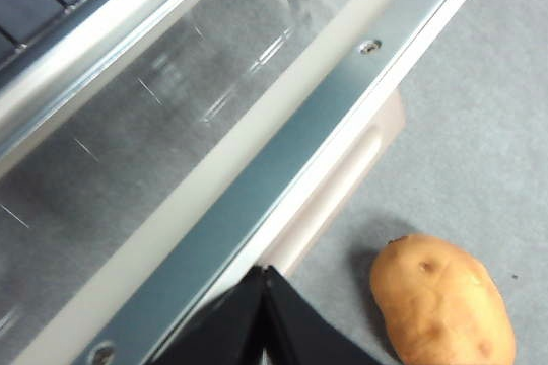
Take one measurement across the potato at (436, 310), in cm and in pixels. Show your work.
Real span ≈ 6.5 cm
Endpoints: (386, 330), (496, 288)
Span in pixels = √((496 - 386)² + (330 - 288)²) = 118 px
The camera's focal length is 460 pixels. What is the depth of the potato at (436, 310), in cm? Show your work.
Depth = focal length · real span / span in pixels = 460 · 6.5 / 118 = 25.3 cm
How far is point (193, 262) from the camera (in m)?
0.117
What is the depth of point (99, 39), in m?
0.263
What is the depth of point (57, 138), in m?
0.258
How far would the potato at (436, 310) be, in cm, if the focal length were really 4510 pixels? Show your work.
Depth = focal length · real span / span in pixels = 4510 · 6.5 / 118 = 248.4 cm
